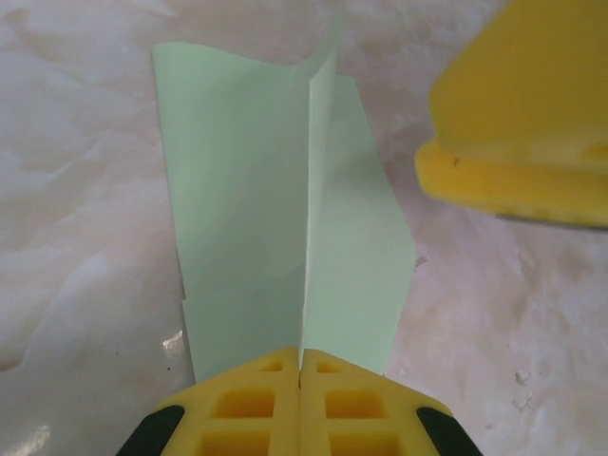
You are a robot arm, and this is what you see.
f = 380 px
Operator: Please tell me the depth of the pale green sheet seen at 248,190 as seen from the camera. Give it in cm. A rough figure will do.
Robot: I'd say 14 centimetres.
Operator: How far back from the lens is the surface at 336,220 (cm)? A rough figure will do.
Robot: Roughly 15 centimetres from the viewpoint.
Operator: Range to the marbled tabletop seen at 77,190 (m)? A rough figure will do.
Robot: Its depth is about 0.11 metres.
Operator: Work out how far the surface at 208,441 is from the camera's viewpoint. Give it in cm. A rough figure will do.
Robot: The camera is 6 centimetres from the surface at 208,441.
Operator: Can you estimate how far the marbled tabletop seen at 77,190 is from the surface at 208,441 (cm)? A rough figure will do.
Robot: ~9 centimetres
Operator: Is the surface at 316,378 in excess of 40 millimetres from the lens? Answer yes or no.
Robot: yes
